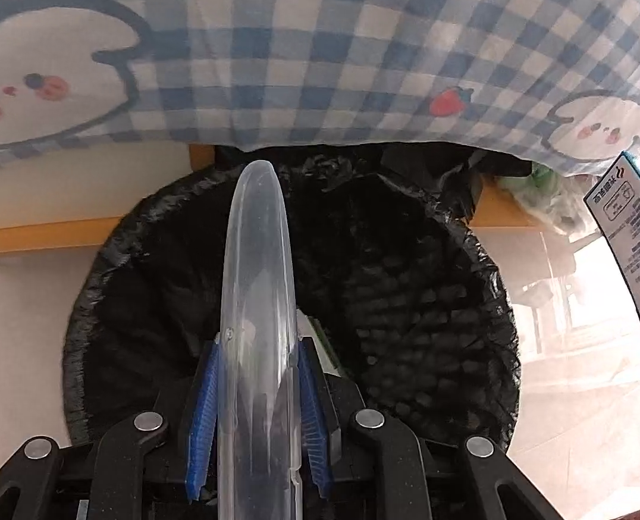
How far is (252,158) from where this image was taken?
0.709 ft

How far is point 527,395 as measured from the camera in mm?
502

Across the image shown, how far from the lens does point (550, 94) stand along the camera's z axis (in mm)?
156

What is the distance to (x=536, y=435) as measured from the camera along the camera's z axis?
0.480 meters

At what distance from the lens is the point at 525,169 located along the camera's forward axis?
13.22 inches

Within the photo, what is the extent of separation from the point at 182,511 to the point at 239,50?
248 mm

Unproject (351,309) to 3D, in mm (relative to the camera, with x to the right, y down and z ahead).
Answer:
(33, 49, 367)

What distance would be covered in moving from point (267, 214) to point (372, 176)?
0.325ft

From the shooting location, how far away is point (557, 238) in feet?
2.052

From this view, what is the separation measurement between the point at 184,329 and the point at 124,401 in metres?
0.107

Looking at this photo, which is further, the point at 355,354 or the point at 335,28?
the point at 355,354

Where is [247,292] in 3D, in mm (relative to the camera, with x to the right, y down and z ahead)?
(-28, 13, 139)

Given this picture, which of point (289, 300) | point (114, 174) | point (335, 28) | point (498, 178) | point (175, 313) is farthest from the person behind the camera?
point (498, 178)

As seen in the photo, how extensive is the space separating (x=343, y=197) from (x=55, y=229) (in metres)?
0.256

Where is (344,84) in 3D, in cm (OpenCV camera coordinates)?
(1.3, -7.5, 14.5)

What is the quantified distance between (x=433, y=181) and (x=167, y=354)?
11.08 inches

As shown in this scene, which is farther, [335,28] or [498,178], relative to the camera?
[498,178]

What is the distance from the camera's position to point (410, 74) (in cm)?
14.2

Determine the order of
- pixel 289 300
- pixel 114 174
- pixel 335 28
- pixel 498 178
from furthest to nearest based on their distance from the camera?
pixel 498 178, pixel 114 174, pixel 289 300, pixel 335 28

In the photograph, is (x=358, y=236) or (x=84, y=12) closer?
(x=84, y=12)

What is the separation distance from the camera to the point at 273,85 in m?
0.139

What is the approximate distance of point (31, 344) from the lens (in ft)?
1.228
